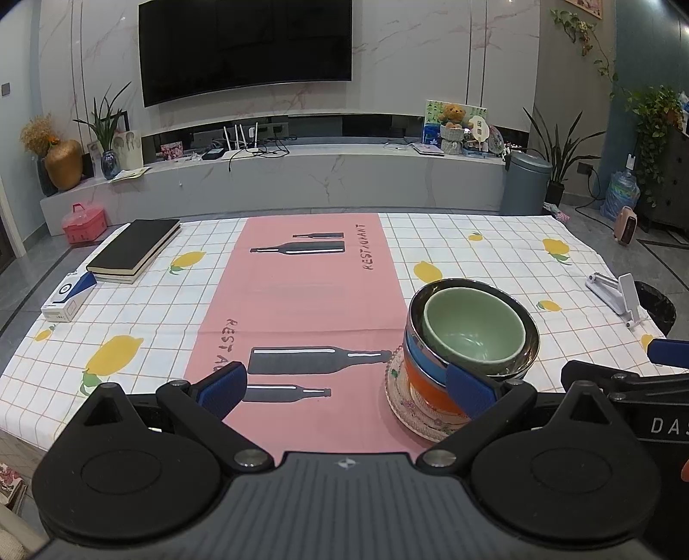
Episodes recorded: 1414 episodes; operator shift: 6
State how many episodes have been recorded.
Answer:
1414 episodes
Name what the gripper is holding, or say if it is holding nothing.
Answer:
Nothing
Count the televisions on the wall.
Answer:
One
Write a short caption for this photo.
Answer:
Gripper facing a living room table
Looking at this photo, what's the depth of the pink runner at <302, 302>, in cm? No need to be exact.
Answer:
approximately 47 centimeters
